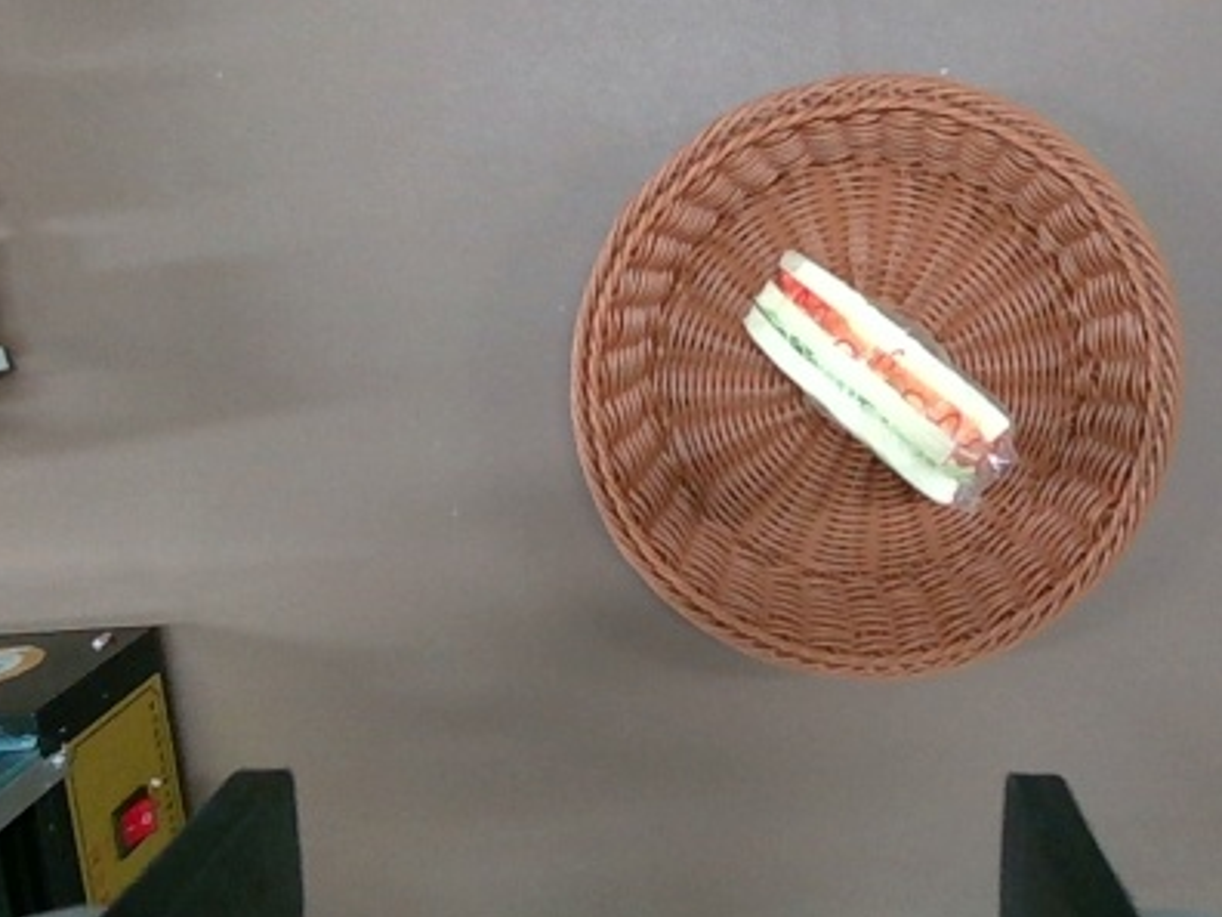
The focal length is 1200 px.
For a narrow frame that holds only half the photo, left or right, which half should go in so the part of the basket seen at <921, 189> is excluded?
Left.
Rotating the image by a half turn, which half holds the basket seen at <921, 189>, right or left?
Left.
